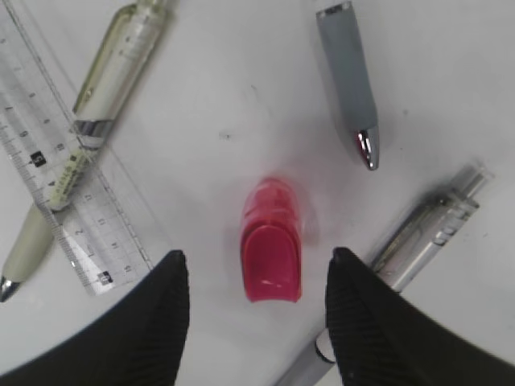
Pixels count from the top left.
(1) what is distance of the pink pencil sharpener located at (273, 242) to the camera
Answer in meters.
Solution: 0.120m
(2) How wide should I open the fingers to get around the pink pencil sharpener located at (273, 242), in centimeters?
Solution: 1.9cm
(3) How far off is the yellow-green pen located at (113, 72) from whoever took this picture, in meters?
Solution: 0.134m
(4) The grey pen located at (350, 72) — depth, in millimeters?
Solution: 128mm
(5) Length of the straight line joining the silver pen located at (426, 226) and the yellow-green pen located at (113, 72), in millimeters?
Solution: 122mm
